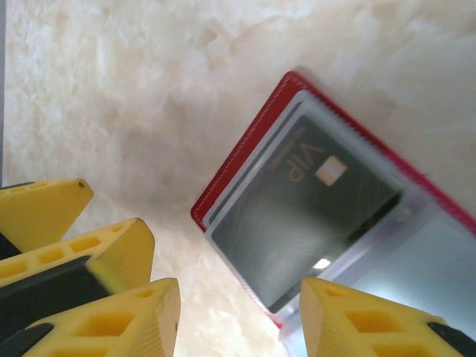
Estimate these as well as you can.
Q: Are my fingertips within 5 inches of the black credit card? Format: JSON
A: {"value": true}
